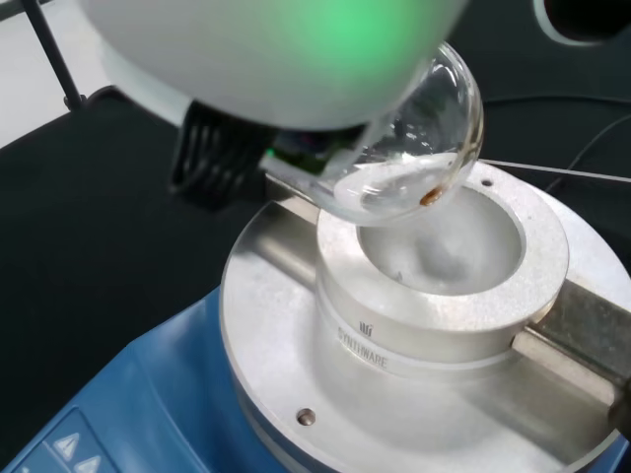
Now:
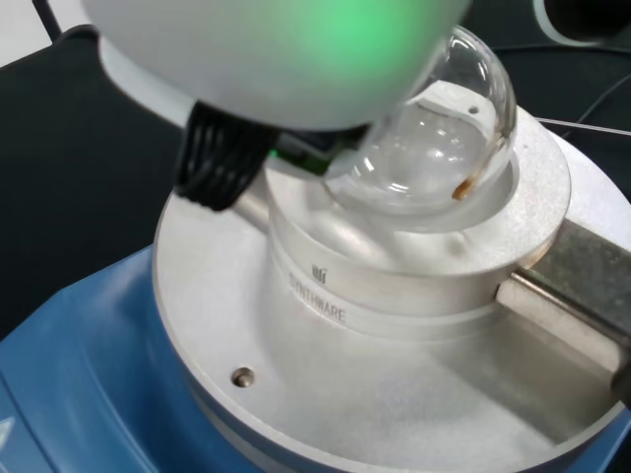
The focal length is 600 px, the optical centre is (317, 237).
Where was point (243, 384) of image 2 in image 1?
[305, 423]
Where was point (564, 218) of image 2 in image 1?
[565, 279]
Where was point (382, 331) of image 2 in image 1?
[418, 375]
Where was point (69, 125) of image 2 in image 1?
[108, 182]
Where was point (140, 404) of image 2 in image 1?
[211, 440]
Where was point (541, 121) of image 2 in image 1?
[536, 168]
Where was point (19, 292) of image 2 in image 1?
[75, 339]
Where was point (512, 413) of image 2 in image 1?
[528, 441]
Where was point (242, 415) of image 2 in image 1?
[308, 448]
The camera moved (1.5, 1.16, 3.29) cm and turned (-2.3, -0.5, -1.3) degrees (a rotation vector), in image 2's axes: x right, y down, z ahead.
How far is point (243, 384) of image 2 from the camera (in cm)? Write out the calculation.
In image 1: (305, 423)
Lens distortion: small
Corrected for the turn = (305, 423) rotated by (2.3, 0.5, 1.3) degrees = (306, 397)
Disparity in x = 306 - 243 = 63 px
Pixels from centre = 306 - 317 = -11 px
Depth = (focal length * move right - pixels from centre * move ahead) / disparity = (600 * 1.5 - (-11) * 3.29) / 63 = (900 - (-36.19)) / 63 = 936.19 / 63 = 14.9 cm
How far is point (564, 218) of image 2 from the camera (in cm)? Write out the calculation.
In image 1: (565, 279)
Lens distortion: small
Corrected for the turn = (565, 279) rotated by (2.3, 0.5, 1.3) degrees = (570, 261)
Disparity in y = 261 - 218 = 43 px
Pixels from centre = 261 - 237 = 24 px
Depth = (focal length * move down - pixels from centre * move ahead) / disparity = (600 * 1.16 - 24 * 3.29) / 43 = (696 - 78.96) / 43 = 617.04 / 43 = 14.3 cm
